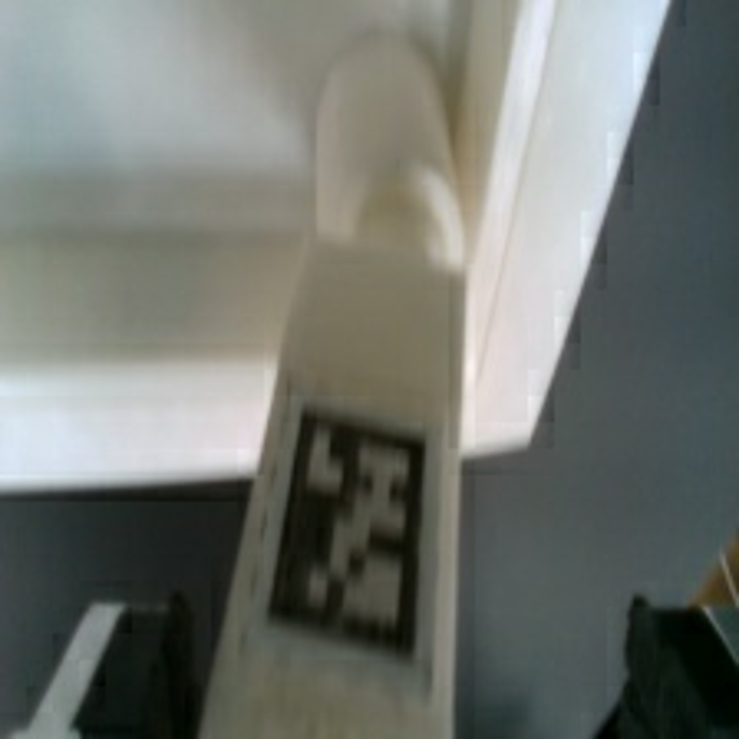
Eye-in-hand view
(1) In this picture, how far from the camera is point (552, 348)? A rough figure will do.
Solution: Relative to the camera, point (552, 348) sits at a depth of 0.14 m.
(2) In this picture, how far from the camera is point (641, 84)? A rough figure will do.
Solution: Relative to the camera, point (641, 84) sits at a depth of 0.10 m.
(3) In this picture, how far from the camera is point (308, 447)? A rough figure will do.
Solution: Relative to the camera, point (308, 447) sits at a depth of 0.08 m.
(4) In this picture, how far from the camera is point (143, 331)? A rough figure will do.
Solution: Relative to the camera, point (143, 331) sits at a depth of 0.13 m.
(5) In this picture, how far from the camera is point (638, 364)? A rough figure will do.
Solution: Relative to the camera, point (638, 364) sits at a depth of 0.19 m.
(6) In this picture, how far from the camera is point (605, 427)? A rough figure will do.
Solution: Relative to the camera, point (605, 427) sits at a depth of 0.21 m.
